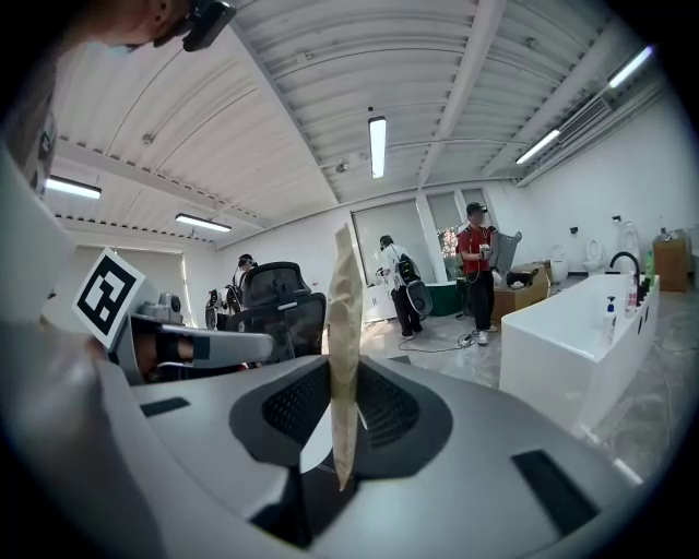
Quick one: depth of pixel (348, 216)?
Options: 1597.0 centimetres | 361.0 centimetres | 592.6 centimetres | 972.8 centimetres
361.0 centimetres
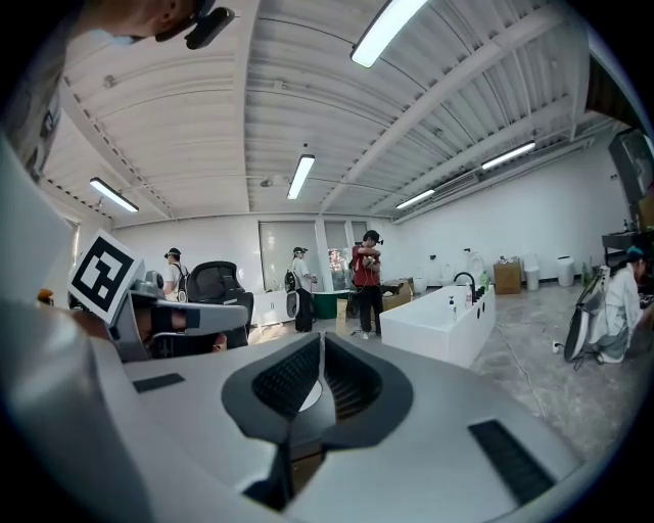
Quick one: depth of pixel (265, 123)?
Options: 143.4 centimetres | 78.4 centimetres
143.4 centimetres
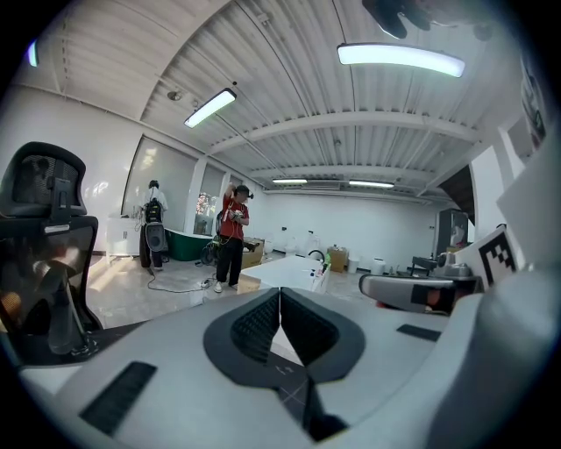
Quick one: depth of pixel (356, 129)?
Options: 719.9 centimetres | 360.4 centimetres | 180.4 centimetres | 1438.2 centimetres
180.4 centimetres
